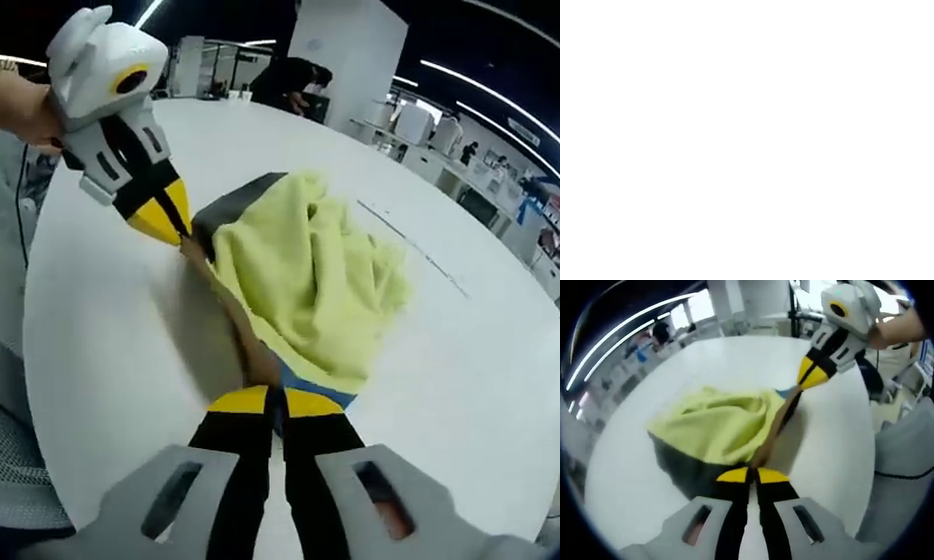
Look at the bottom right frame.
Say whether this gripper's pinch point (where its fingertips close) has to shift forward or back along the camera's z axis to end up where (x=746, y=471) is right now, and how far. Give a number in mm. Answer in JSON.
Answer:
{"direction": "back", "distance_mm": 21}

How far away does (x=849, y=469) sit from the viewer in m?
0.14

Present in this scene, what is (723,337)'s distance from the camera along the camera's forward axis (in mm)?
741

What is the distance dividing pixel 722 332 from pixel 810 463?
2518 mm

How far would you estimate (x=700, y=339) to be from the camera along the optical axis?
5.528 feet

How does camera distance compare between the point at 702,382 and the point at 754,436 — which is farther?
the point at 702,382

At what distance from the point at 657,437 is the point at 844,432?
31.6cm

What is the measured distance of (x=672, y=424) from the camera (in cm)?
14.9

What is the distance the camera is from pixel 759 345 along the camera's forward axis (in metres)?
0.51

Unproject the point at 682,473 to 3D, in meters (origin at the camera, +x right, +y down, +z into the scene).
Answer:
(-0.097, 0.080, 0.139)

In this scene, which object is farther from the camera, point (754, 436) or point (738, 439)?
point (754, 436)

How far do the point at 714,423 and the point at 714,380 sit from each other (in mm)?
232

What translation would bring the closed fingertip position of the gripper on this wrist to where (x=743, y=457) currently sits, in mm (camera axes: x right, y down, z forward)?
(-9, 6, 40)

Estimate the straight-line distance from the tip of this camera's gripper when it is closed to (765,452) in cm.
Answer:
2.6

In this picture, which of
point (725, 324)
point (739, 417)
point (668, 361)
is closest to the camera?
point (739, 417)

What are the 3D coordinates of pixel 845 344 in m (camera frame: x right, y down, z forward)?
(0.134, -0.102, 0.115)

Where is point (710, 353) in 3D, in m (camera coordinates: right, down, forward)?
(-0.210, -0.324, 0.553)

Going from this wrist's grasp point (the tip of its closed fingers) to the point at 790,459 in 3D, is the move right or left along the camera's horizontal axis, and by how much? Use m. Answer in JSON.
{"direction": "right", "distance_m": 0.064}

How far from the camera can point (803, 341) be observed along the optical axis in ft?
1.66

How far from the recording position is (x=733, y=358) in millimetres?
454

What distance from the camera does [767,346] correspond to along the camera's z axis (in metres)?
0.49

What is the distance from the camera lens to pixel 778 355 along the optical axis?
16.10 inches

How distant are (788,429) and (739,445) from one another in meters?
0.10

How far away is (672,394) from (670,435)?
297 millimetres

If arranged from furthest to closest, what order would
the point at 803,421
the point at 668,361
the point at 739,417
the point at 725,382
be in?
1. the point at 668,361
2. the point at 725,382
3. the point at 803,421
4. the point at 739,417

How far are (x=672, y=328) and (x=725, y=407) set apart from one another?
488.8 cm

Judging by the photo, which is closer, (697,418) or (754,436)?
(697,418)
